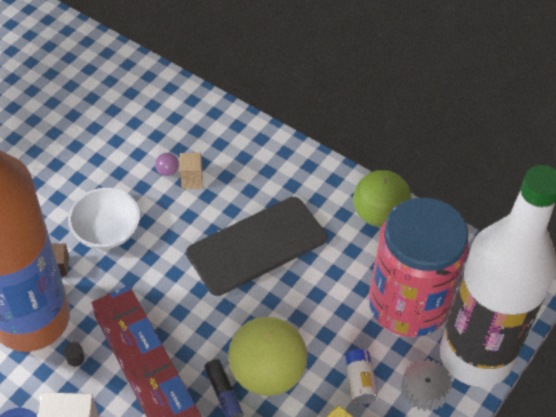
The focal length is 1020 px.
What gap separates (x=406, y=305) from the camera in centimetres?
103.7

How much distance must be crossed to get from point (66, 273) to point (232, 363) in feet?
0.76

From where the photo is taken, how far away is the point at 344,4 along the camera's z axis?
88.41 inches

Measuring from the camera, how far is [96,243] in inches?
45.14

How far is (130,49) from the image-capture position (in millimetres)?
1330

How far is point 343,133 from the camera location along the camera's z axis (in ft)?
6.67

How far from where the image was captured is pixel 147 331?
1053 millimetres

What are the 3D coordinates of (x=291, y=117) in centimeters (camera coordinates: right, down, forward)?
(2.6, -18.2, 205.5)

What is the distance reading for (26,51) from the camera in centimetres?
132.6

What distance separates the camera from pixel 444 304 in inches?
41.28

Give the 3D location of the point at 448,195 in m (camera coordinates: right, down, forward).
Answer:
(0.320, -0.025, 1.951)

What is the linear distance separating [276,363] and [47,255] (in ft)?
0.81

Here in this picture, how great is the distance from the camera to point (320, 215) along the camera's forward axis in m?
1.18

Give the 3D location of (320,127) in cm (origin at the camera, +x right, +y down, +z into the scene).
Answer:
(8.4, -16.2, 204.3)
